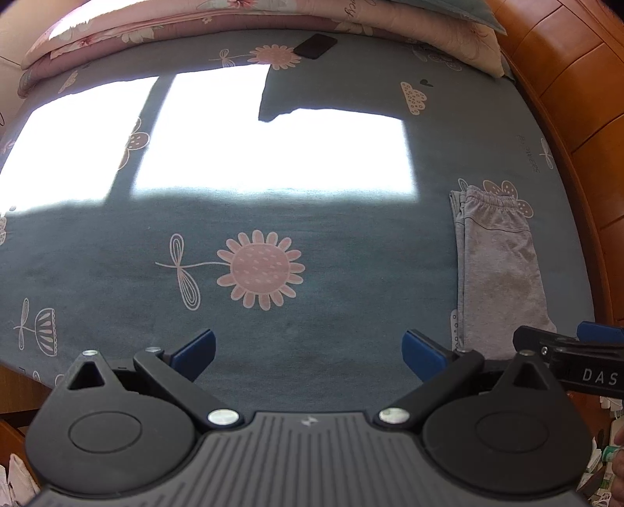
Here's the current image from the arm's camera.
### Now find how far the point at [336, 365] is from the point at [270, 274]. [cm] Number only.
19

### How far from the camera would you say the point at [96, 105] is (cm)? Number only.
58

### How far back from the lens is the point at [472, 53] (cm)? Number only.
67

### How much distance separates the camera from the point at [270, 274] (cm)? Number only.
49

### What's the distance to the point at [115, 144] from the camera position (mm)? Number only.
543

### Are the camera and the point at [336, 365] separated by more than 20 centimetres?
Yes.

